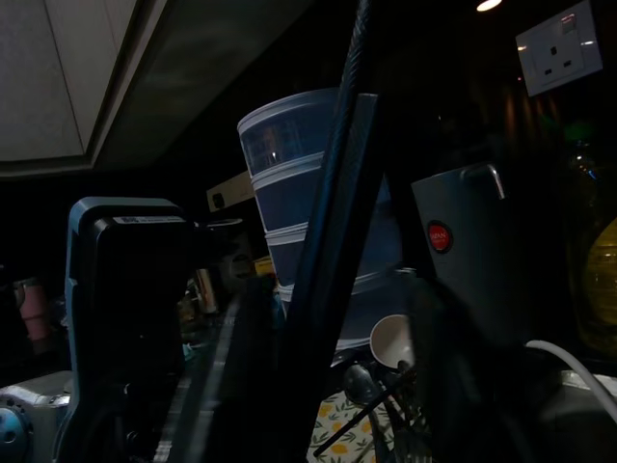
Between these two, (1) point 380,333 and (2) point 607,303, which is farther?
(1) point 380,333

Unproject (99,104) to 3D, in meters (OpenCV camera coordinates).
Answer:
(-0.538, -0.303, 1.001)

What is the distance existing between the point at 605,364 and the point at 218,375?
50.9cm

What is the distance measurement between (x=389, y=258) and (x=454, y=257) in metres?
0.148

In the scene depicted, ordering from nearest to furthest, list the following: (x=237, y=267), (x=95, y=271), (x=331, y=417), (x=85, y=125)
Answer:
(x=95, y=271) < (x=331, y=417) < (x=237, y=267) < (x=85, y=125)

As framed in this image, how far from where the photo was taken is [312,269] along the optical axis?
0.082 m

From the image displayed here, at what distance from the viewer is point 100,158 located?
1.298 metres

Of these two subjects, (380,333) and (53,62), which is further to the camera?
(53,62)

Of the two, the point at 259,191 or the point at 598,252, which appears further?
the point at 259,191

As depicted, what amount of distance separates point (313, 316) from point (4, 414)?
9.14 inches

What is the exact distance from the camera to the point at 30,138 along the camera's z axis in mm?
1236

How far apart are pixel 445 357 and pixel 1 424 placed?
253 millimetres

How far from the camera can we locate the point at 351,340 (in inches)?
23.78

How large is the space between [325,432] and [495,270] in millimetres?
277

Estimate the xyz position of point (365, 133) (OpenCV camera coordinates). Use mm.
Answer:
(11, -17, 74)

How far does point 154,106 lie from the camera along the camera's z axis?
1.003m

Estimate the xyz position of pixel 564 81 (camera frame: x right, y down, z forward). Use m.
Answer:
(0.307, -0.168, 0.462)

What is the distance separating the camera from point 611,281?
0.422m

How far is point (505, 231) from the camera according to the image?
0.475 m

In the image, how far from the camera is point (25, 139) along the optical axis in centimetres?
122.9

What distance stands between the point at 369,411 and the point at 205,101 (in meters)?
0.939

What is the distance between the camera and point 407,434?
0.356 meters

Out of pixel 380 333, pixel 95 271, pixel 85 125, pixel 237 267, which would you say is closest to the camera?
pixel 95 271
